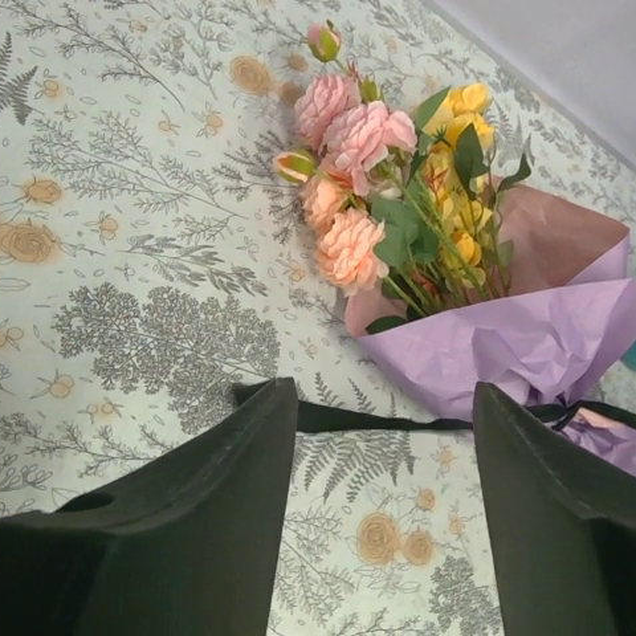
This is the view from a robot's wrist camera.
### What would you say the width of the pink rose @ (353,268) is (centimetres)?
Around 4.7 cm across.

### Range to the pink rose @ (353,268) (centimetres)?
Approximately 45.2 cm.

### Whats the length of the pink rose @ (353,268)
Give it in centimetres.
About 6.8 cm.

